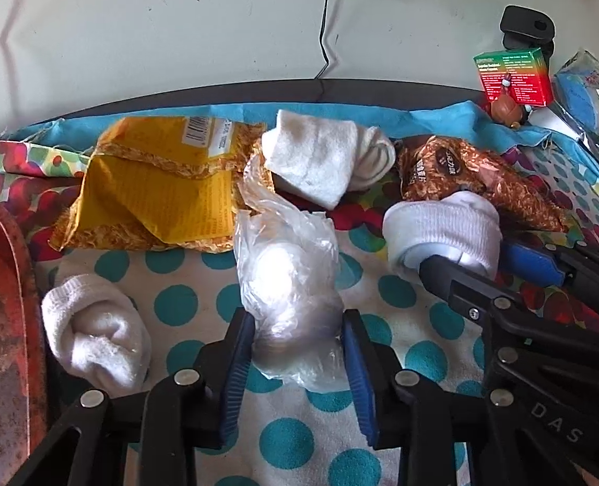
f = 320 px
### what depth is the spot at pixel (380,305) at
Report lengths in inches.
6.6 in.

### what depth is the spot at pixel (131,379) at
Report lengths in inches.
4.2 in.

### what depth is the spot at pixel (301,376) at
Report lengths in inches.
4.5 in.

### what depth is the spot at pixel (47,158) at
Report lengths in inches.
7.6 in.

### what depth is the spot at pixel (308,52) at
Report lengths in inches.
12.5 in.

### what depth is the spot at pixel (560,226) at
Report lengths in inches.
6.2 in.

